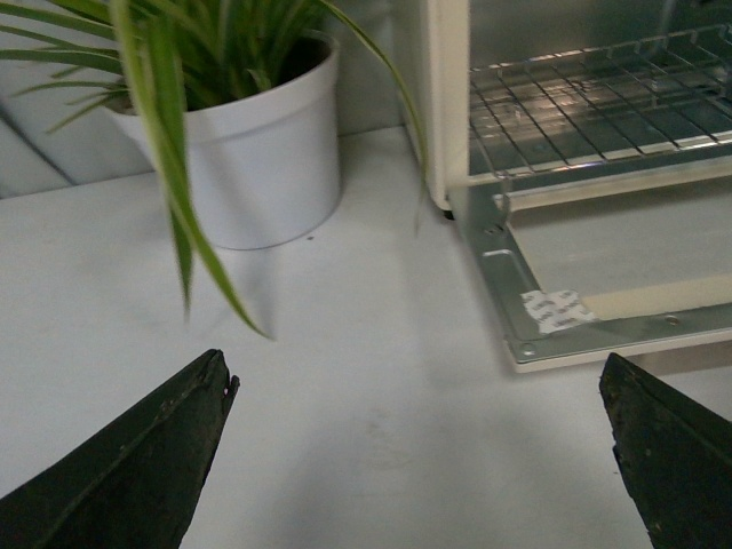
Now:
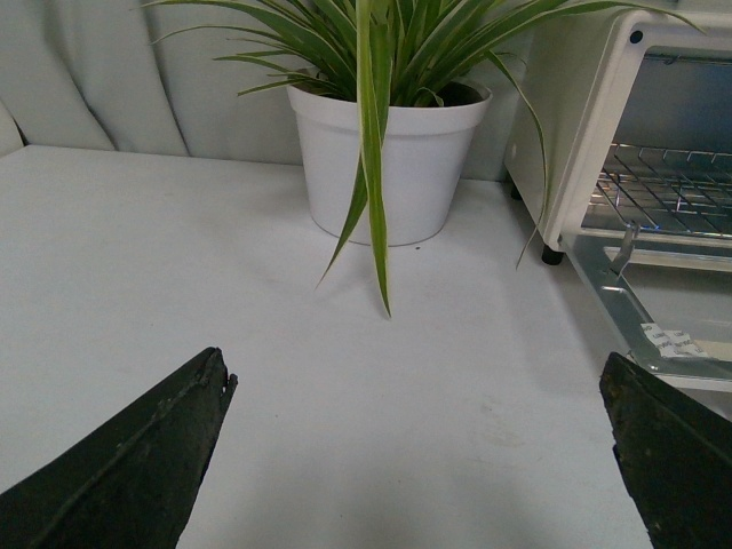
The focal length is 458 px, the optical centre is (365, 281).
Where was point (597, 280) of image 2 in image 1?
[479, 246]
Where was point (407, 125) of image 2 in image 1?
[233, 124]
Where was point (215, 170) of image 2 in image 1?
[100, 196]
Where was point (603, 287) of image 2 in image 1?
[485, 254]
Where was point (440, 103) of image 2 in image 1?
[266, 86]
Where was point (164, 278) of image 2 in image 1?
[43, 349]
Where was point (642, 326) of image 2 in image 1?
[523, 297]
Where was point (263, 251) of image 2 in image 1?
[147, 286]
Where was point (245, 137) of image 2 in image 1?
[120, 151]
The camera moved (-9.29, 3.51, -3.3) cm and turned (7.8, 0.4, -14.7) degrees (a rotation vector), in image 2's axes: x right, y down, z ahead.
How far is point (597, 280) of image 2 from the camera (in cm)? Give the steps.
In image 1: (479, 246)
Lens distortion: small
With the camera's turn undone = (479, 246) rotated by (-7.8, -0.4, 14.7) degrees = (473, 338)
Parallax in x = 473 − 597 = -124 px
Pixels from centre = 473 − 365 = 108 px
Depth = (focal length × move right − pixels from centre × move ahead) ÷ parallax = (458 × (-9.29) − 108 × (-3.3)) ÷ (-124) = (-4254.82 − (-356.4)) ÷ (-124) = -3898.42 ÷ (-124) = 31.4 cm
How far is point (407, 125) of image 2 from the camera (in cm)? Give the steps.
In image 1: (233, 124)
Lens distortion: small
With the camera's turn undone = (233, 124) rotated by (-7.8, -0.4, 14.7) degrees = (270, 163)
Parallax in x = 270 − 407 = -137 px
Pixels from centre = 270 − 365 = -95 px
Depth = (focal length × move right − pixels from centre × move ahead) ÷ parallax = (458 × (-9.29) − (-95) × (-3.3)) ÷ (-137) = (-4254.82 − 313.5) ÷ (-137) = -4568.32 ÷ (-137) = 33.3 cm
